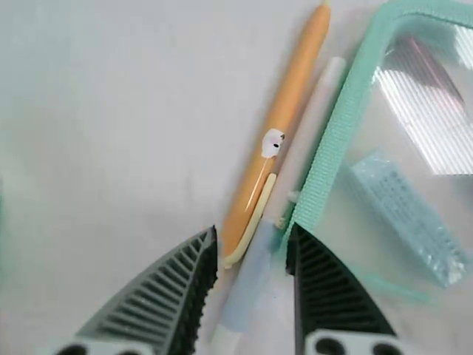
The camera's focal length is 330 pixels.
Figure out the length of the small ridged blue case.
about 6.6 centimetres
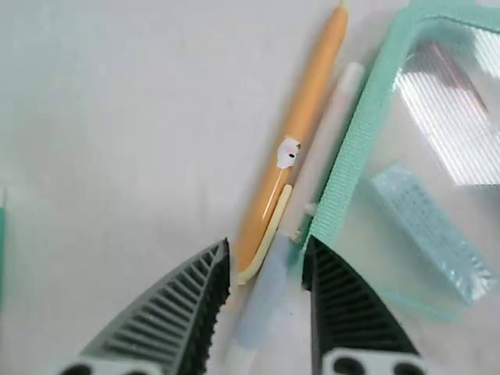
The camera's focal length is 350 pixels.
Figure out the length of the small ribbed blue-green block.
about 6.7 centimetres
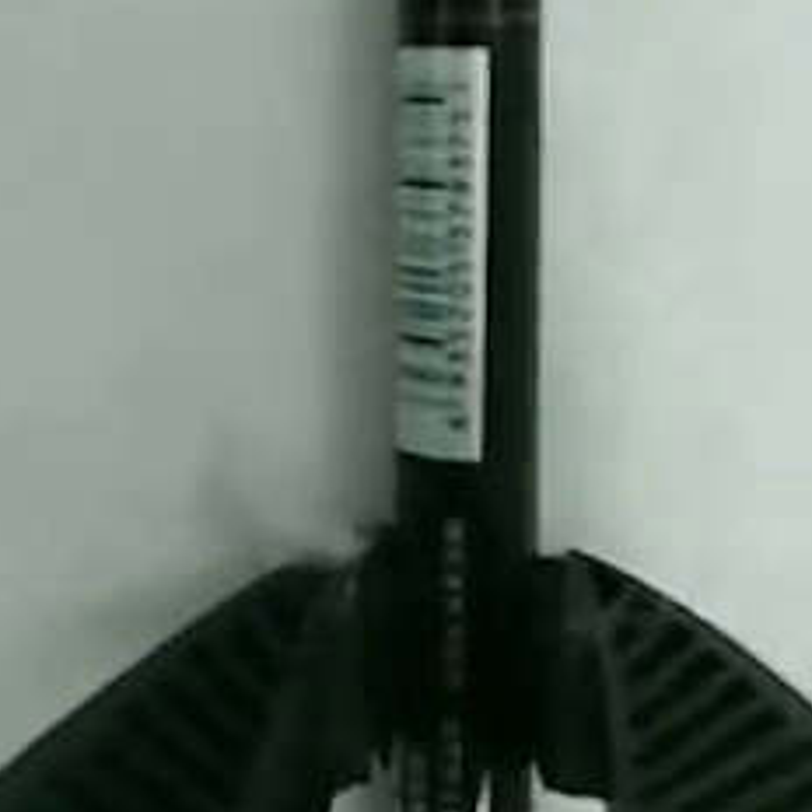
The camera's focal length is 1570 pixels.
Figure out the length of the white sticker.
about 3.3 centimetres
